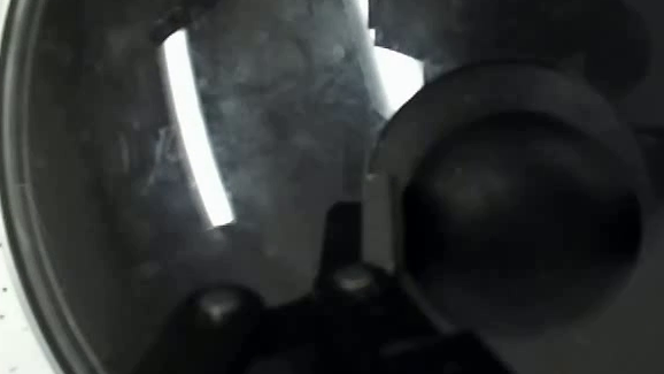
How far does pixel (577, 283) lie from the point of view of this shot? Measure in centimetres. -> Close to 15.8 cm.
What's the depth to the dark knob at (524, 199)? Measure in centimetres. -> Around 15.5 cm.
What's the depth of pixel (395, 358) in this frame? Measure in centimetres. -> I'd estimate 10.0 cm.
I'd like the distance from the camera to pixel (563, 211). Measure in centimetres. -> 15.5 cm from the camera.
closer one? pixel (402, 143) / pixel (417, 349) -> The closer one is pixel (417, 349).
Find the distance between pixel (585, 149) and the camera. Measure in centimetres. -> Pixel (585, 149) sits about 15.4 cm away.
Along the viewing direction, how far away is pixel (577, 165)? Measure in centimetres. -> Around 15.4 cm.
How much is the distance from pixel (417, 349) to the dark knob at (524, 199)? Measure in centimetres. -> Roughly 6.2 cm.
